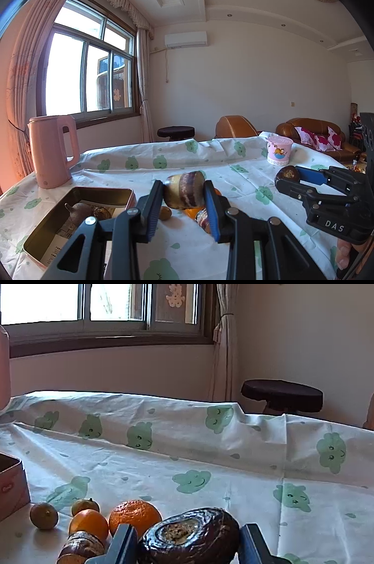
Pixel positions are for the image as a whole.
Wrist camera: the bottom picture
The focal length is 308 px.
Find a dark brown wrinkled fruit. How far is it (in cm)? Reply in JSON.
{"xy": [189, 553], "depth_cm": 10.4}
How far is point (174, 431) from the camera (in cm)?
45.6
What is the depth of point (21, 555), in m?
0.23
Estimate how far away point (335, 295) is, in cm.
195.7
